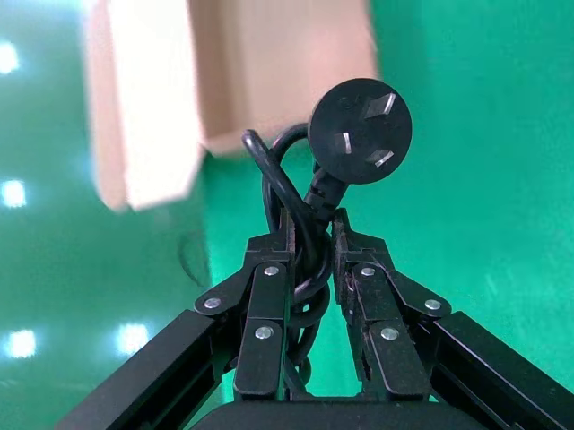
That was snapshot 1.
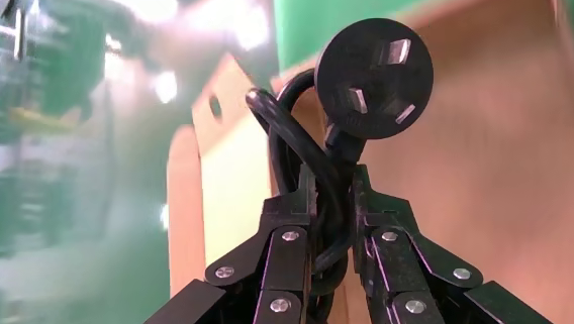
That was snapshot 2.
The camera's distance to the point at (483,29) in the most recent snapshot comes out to 25.0cm.
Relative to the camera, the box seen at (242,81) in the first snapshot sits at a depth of 43.8cm.
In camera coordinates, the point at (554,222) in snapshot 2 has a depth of 22.0cm.
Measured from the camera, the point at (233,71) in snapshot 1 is 44.3cm away.
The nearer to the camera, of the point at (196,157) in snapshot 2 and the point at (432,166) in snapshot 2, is the point at (432,166) in snapshot 2.
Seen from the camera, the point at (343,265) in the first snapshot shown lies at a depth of 13.9cm.
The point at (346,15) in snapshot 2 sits 33.3cm from the camera.
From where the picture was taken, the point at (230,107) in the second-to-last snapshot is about 44.2cm away.
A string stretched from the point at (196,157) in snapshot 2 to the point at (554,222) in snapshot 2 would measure 32.5cm.
